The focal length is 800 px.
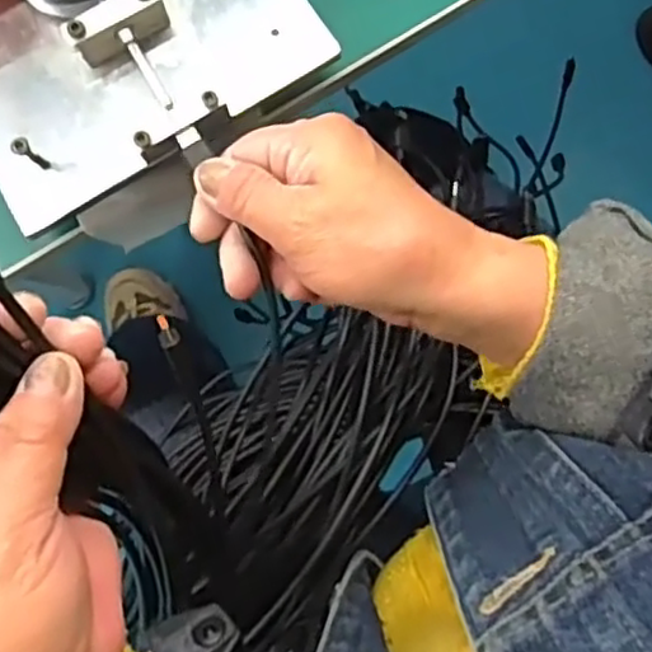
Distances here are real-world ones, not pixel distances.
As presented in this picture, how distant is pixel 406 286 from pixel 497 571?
93mm

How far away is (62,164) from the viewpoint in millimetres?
325

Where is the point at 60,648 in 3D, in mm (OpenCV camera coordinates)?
(-65, 75, 225)

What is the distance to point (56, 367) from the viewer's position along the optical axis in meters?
0.24

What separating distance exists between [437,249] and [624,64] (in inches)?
39.98

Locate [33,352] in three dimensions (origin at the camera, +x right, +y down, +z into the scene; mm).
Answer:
(-84, 4, 241)

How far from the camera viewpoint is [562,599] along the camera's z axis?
240mm

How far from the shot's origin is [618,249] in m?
0.28

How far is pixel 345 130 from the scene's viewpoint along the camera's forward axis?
0.937 feet

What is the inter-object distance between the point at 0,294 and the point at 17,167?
12.0 cm

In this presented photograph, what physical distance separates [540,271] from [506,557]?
93 millimetres

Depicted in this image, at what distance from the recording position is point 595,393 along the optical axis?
0.946 ft

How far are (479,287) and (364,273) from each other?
1.61 inches

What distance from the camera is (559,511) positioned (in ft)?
0.91

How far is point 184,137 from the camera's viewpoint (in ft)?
1.01

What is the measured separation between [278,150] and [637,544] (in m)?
0.17

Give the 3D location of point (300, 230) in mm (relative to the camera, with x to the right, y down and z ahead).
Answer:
(-8, -35, 274)

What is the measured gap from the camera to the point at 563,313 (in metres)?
0.28
